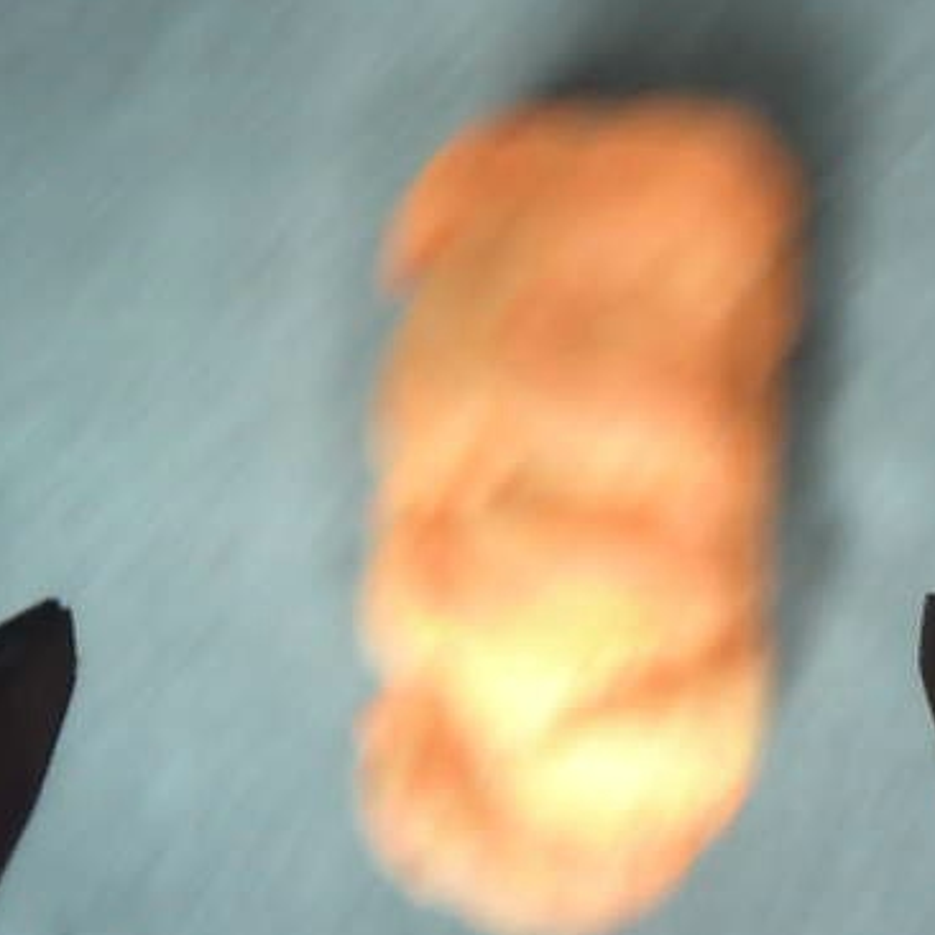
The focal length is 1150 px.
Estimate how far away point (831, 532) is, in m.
0.18
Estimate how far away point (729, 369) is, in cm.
14.1
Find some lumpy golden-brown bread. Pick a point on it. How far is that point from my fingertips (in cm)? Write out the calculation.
Where the fingertips would meet: pixel (504, 633), depth ≈ 12.3 cm
Lumpy golden-brown bread: pixel (591, 256), depth ≈ 14.2 cm
Ahead = object depth - fingertip depth = 14.2 - 12.3 = 1.9 cm
Right of the fingertips ≈ 1.1 cm
Down from the fingertips ≈ -4.2 cm
Straight-line distance = sqrt(ahead^2 + right^2 + down^2) = sqrt(1.9^2 + 1.1^2 + (-4.2)^2) = 4.7 cm
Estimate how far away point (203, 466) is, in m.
0.21
